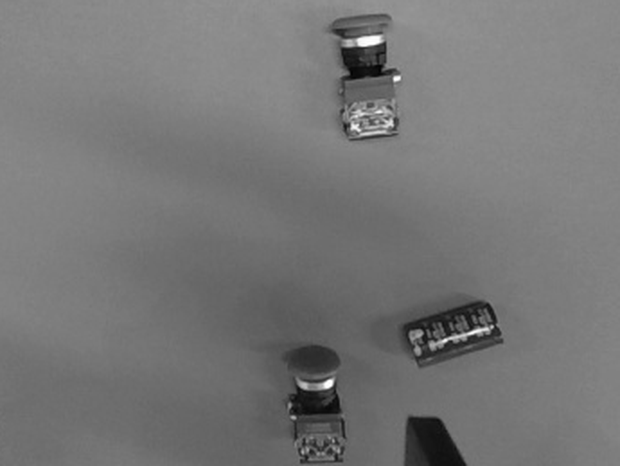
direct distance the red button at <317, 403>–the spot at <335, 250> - 0.108 m.
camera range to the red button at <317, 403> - 0.503 m.
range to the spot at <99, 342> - 0.524 m.
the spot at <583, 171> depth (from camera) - 0.489 m.
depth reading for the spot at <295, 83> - 0.472 m.
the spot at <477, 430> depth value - 0.543 m.
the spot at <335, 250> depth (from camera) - 0.504 m.
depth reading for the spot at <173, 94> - 0.473 m.
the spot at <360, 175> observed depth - 0.489 m.
